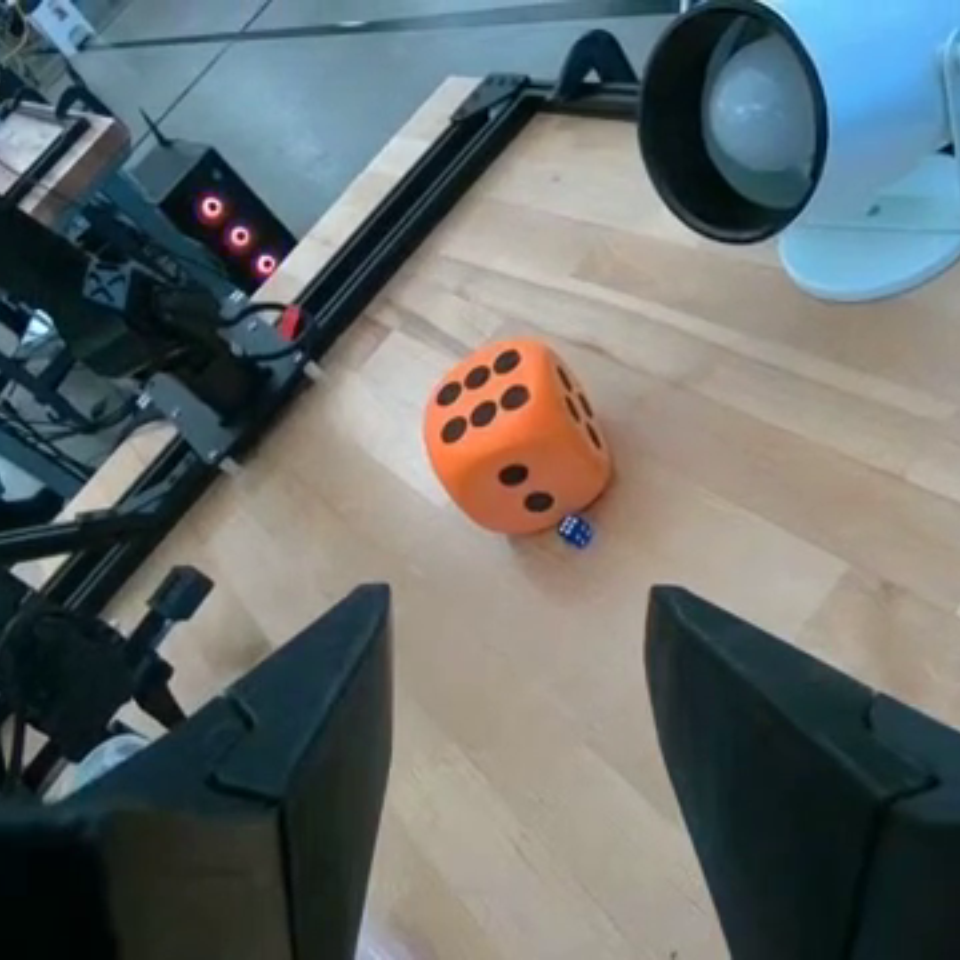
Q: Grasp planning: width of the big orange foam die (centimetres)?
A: 9.1 centimetres.
